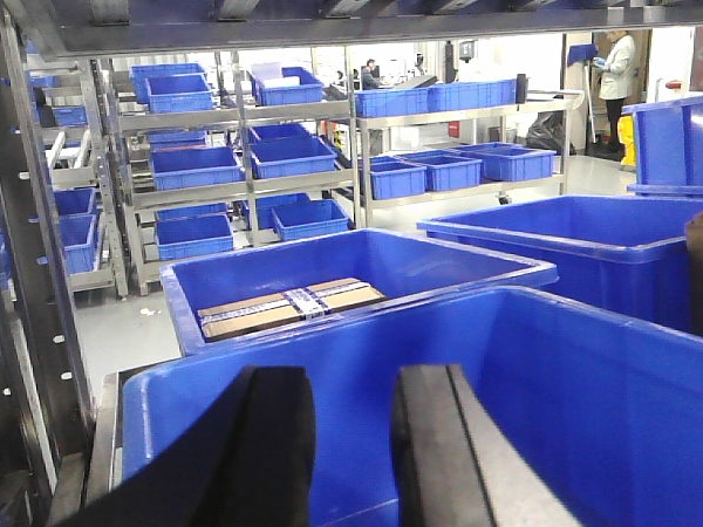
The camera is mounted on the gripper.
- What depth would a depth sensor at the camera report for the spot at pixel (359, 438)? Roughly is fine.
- About 0.48 m
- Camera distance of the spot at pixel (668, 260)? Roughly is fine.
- About 0.61 m
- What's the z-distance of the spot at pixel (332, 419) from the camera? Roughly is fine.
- About 0.47 m
